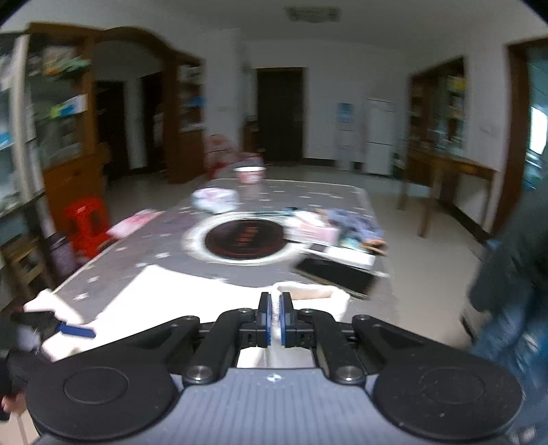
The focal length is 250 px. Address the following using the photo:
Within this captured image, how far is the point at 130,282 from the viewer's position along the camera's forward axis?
1.465ft

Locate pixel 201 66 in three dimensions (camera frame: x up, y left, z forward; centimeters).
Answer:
(292.8, 125.0, 352.7)

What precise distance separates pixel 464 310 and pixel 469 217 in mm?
1595

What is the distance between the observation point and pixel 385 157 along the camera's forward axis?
4.091m

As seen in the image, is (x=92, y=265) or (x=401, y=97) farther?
(x=401, y=97)

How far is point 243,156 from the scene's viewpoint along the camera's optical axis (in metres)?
3.947

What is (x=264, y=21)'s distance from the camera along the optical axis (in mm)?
3077

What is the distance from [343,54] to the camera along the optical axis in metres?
3.695

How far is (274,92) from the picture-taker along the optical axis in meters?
4.303

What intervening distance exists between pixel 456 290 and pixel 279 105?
4.324 m

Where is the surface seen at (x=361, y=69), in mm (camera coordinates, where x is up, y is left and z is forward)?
(3091, -1628, 3764)

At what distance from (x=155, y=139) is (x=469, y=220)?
496.2 centimetres

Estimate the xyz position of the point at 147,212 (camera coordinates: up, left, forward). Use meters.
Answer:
(0.126, 0.668, 1.223)

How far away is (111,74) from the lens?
3297 mm

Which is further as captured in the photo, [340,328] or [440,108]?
[440,108]

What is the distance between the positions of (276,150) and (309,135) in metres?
0.700

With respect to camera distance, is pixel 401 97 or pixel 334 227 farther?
pixel 401 97

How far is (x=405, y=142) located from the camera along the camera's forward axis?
4.160 meters

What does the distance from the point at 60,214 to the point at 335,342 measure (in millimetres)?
2292

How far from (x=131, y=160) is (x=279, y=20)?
3.819 metres

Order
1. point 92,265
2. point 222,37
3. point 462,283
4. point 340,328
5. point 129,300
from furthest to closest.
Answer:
point 222,37
point 462,283
point 92,265
point 129,300
point 340,328

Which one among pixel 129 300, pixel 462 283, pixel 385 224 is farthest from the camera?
pixel 385 224

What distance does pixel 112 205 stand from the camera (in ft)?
9.663
